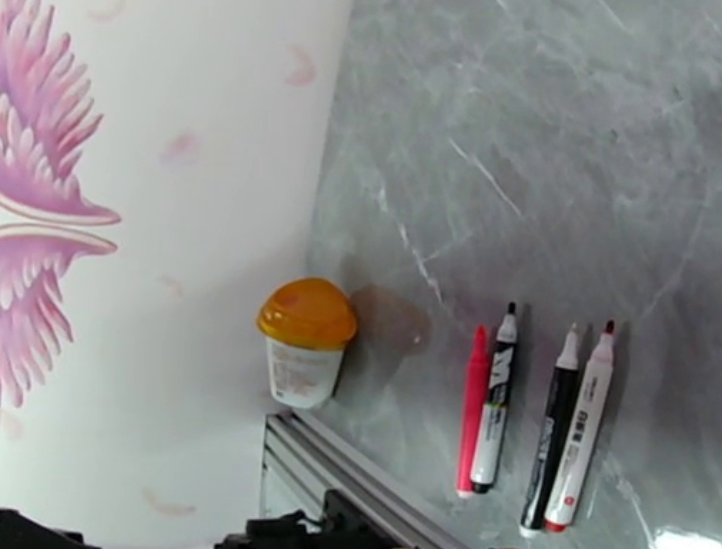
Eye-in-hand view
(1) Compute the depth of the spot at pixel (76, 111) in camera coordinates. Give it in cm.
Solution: 65.2 centimetres
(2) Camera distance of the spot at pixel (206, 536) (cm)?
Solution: 78.2 centimetres
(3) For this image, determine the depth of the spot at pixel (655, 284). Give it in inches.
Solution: 11.8 inches
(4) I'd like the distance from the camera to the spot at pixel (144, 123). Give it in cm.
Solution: 69.0 centimetres
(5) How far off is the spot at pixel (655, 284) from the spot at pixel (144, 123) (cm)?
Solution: 60.9 centimetres
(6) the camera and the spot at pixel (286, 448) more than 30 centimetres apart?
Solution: yep
